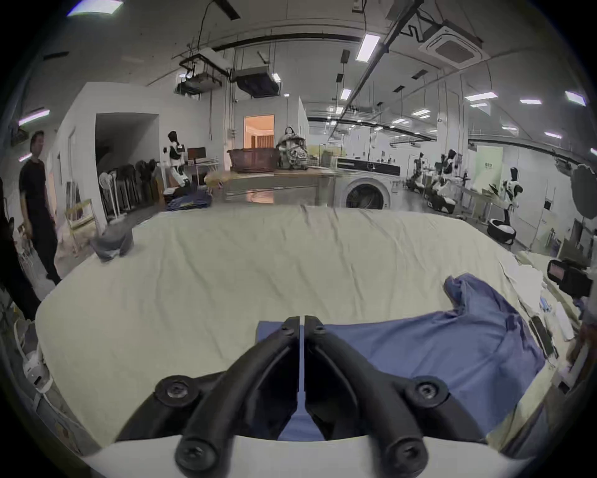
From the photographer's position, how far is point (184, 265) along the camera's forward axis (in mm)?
409

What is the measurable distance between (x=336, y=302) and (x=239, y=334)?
0.201 meters

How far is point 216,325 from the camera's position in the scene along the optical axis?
10.75 inches

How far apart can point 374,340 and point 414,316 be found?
118 millimetres

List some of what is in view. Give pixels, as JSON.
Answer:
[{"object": "person", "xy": [36, 201]}]

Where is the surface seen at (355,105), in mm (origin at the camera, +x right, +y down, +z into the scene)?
(2435, -5755, 5982)

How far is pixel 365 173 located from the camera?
1.347 meters

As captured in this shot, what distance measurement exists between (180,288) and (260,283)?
190 mm

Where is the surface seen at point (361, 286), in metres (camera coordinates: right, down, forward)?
(0.147, 0.109, 0.390)

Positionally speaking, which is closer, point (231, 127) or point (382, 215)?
point (382, 215)

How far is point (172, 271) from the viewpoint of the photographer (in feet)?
1.252

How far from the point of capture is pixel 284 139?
3.877ft

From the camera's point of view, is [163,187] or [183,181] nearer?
[183,181]

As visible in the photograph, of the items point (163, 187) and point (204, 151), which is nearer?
point (163, 187)

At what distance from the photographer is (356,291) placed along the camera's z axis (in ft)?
1.225

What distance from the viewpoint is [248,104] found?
5.028 meters

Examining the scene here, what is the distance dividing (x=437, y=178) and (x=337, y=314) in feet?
18.019

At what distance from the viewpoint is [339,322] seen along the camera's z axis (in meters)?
0.299
